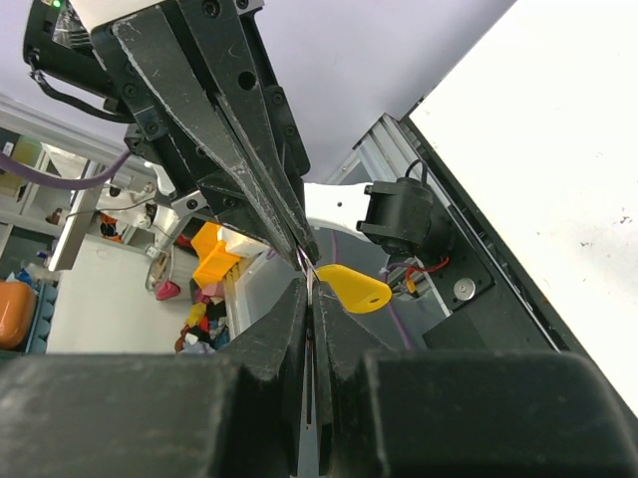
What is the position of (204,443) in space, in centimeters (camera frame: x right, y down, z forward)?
(-0.9, 1.6, 3.1)

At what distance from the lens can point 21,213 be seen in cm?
252.7

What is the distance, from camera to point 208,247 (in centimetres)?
100.9

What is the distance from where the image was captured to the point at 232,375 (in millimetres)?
37

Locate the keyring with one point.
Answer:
[304,263]

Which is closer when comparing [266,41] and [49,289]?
[266,41]

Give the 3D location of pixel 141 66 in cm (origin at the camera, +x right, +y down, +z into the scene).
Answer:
(-7.2, -7.0, 15.9)

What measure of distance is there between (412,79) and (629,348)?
51.8 centimetres

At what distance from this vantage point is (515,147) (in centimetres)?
51.5

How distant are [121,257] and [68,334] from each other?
27.84 inches

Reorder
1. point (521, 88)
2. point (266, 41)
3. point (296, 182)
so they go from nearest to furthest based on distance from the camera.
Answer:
point (296, 182)
point (521, 88)
point (266, 41)

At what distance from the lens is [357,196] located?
1.585 ft

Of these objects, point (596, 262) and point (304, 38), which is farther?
point (304, 38)

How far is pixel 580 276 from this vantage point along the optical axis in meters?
0.414

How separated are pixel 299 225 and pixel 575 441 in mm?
128

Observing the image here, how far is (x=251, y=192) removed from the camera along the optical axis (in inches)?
6.16

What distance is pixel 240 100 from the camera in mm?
165

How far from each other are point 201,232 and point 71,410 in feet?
3.447
